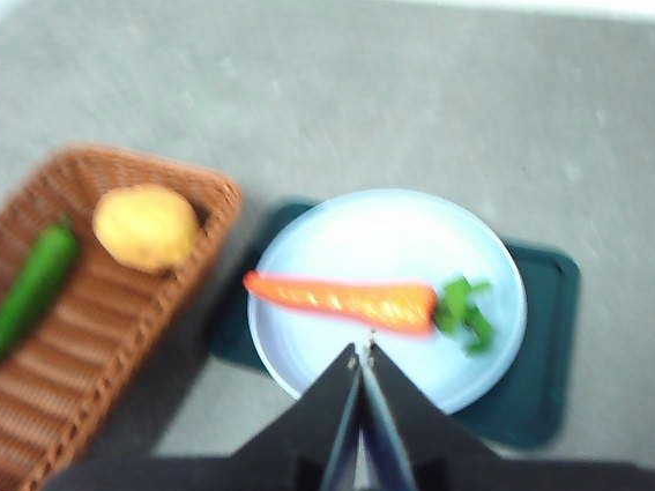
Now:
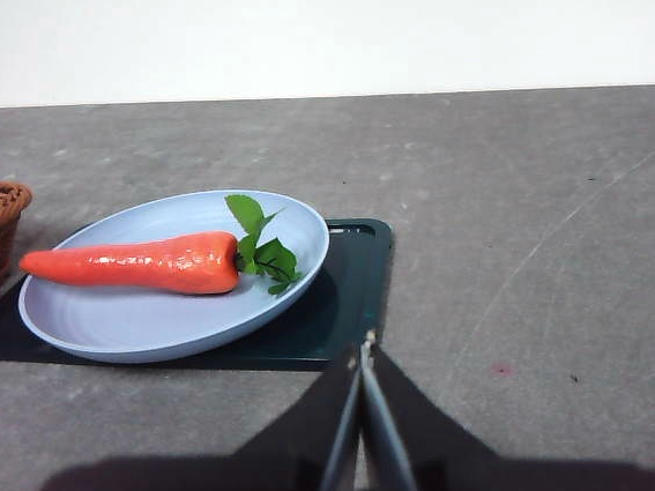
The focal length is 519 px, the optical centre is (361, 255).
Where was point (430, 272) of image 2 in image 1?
[616, 337]
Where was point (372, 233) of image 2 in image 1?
[558, 272]
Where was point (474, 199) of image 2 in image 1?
out of view
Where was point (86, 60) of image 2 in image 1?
out of view
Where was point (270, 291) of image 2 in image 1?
[464, 348]
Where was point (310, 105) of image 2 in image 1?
[486, 16]
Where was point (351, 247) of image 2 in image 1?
[536, 286]
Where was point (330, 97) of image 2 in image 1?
[511, 3]
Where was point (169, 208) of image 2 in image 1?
[357, 206]
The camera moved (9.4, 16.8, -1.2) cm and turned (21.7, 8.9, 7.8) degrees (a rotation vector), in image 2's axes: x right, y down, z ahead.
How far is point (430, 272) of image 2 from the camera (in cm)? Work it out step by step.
Same point in image 1: (616, 337)
Lens distortion: small
Corrected for the turn = (616, 337) rotated by (-21.7, -8.9, -7.8) degrees = (570, 514)
Shift in y = 514 - 272 = 242 px
Pixels from centre = 514 - 255 = 259 px
Depth = (focal length · move down - pixels from centre · move ahead) / shift = (519 · 16.8 - 259 · (-1.2)) / 242 = (8719.2 - (-310.8)) / 242 = 9030 / 242 = 37.3 cm
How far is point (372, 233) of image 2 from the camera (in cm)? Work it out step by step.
Same point in image 1: (558, 272)
Lens distortion: small
Corrected for the turn = (558, 272) rotated by (-21.7, -8.9, -7.8) degrees = (495, 452)
Shift in y = 452 - 233 = 219 px
Pixels from centre = 452 - 255 = 197 px
Depth = (focal length · move down - pixels from centre · move ahead) / shift = (519 · 16.8 - 197 · (-1.2)) / 219 = (8719.2 - (-236.4)) / 219 = 8955.6 / 219 = 40.9 cm
